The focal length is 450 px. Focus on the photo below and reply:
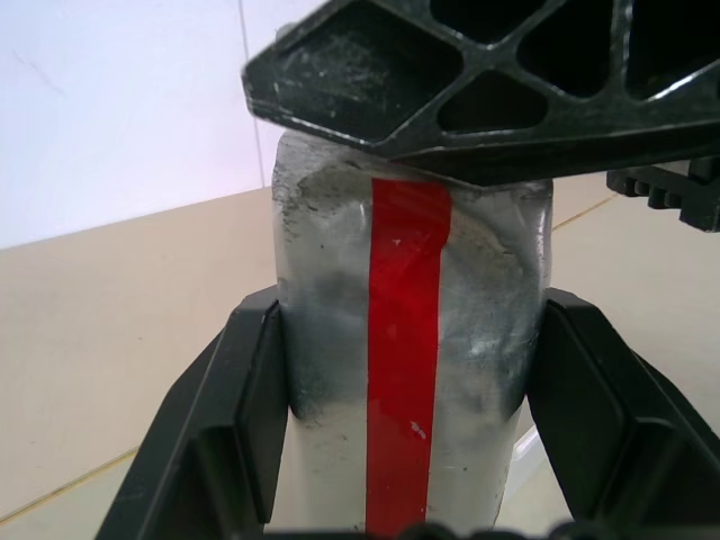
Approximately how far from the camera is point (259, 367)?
70mm

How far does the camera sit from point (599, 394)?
6.4cm

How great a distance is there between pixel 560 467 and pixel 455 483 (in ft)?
0.066

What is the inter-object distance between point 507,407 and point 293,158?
5.9cm

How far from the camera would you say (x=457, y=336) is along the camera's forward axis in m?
0.072

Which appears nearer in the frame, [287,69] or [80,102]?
[287,69]

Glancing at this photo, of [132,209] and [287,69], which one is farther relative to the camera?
[132,209]

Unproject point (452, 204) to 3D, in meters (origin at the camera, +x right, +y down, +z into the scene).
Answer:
(0.014, -0.010, 0.065)

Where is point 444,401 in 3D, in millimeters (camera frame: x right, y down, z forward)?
(15, 23, 77)

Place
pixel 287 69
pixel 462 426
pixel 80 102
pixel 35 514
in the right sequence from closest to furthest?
pixel 287 69 → pixel 462 426 → pixel 35 514 → pixel 80 102

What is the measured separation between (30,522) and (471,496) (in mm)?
224

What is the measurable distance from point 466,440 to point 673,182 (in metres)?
0.068

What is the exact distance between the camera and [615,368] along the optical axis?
65 millimetres

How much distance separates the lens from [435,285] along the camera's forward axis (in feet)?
0.226

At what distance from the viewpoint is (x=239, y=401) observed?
0.208 ft

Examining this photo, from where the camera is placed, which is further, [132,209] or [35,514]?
[132,209]

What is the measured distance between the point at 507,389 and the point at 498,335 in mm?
13

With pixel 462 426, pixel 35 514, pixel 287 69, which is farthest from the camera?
pixel 35 514

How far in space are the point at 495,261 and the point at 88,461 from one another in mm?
258

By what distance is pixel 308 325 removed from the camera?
0.254 ft

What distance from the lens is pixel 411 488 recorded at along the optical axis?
0.277ft

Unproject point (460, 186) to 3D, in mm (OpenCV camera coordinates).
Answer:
(15, -12, 64)

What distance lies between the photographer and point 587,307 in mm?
78
